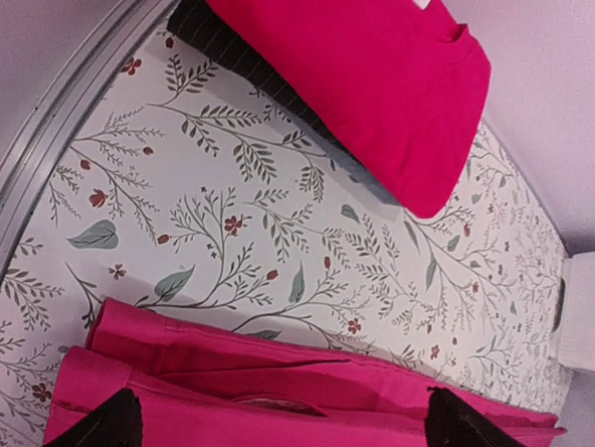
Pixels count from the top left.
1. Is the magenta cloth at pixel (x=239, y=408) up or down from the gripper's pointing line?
It's down.
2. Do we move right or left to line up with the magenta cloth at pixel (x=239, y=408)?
The answer is left.
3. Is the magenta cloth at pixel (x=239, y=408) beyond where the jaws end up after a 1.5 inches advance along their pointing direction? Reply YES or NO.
YES
